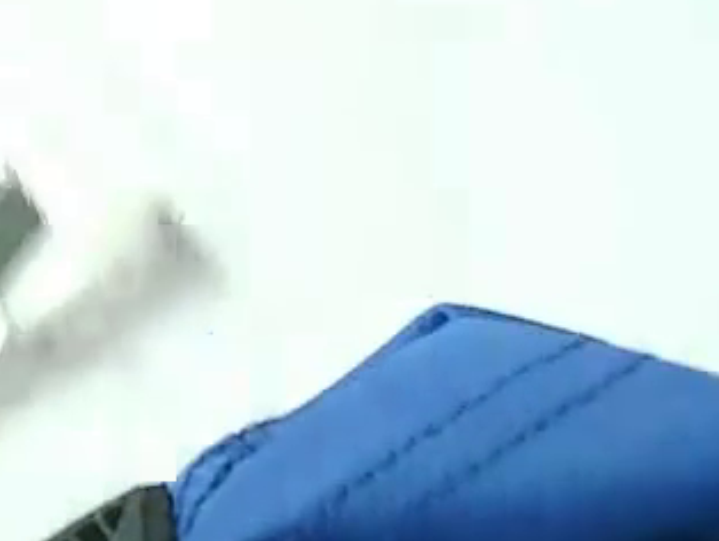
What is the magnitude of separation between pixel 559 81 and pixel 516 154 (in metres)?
0.040

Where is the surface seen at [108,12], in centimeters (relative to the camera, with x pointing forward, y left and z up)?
(53.2, 12.9, 13.3)

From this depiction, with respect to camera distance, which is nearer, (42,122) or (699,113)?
(699,113)

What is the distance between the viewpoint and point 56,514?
0.715 metres

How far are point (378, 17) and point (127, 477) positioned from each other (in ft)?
1.175

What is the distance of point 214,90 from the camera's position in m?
0.527

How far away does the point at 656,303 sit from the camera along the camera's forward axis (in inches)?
20.61

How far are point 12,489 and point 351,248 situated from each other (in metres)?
0.341

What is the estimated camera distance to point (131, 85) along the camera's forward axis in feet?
1.784

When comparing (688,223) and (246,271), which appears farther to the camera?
(246,271)

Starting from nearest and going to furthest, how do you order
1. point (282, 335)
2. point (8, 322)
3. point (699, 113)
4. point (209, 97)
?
1. point (699, 113)
2. point (209, 97)
3. point (282, 335)
4. point (8, 322)

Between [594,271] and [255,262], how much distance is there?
178 mm

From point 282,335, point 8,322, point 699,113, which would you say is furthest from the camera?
point 8,322

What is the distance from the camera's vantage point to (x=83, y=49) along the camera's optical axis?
0.548m

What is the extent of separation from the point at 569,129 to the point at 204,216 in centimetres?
19.7

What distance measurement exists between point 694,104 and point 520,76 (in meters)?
0.074

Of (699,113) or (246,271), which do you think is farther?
(246,271)

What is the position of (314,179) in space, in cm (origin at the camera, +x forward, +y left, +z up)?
(53.6, 2.3, 4.6)

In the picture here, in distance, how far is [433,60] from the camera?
49.0cm

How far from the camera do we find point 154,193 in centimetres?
56.8

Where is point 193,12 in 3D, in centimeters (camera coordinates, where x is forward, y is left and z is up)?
(51.2, 8.2, 12.7)

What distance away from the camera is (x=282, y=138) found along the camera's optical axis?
0.529m

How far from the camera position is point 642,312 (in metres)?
0.527
